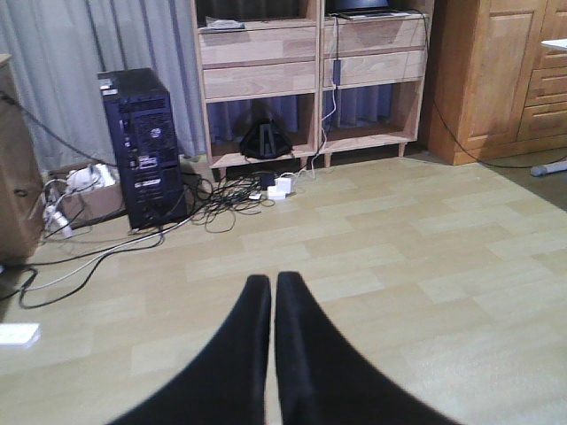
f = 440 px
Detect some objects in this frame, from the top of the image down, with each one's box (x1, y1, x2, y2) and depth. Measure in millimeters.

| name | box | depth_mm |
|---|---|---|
| gray curtain | [0, 0, 206, 169] | 2155 |
| wooden cabinet | [422, 0, 567, 164] | 2246 |
| wooden cabinet | [194, 0, 433, 175] | 2081 |
| wooden cabinet | [0, 54, 43, 264] | 1762 |
| black computer tower | [98, 68, 188, 228] | 1675 |
| cardboard box | [49, 163, 125, 228] | 1944 |
| white power adapter | [275, 177, 293, 194] | 2140 |
| white power adapter | [267, 186, 286, 200] | 2148 |

